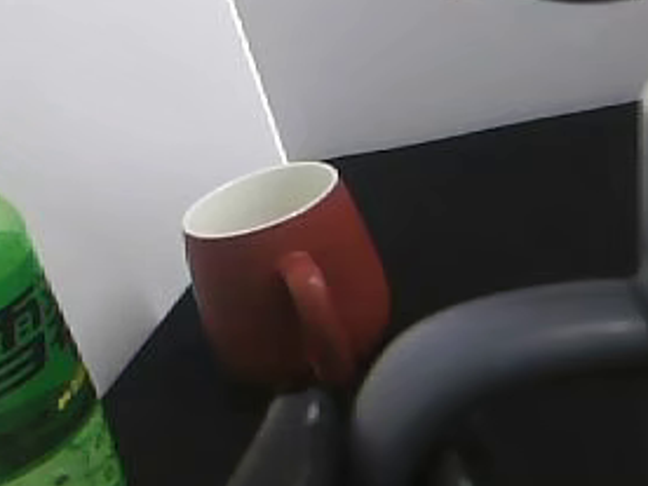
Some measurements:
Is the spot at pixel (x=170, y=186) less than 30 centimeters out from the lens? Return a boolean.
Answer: false
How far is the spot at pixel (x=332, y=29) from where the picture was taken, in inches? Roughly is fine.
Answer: 29 inches
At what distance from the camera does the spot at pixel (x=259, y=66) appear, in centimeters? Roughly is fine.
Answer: 75 centimeters
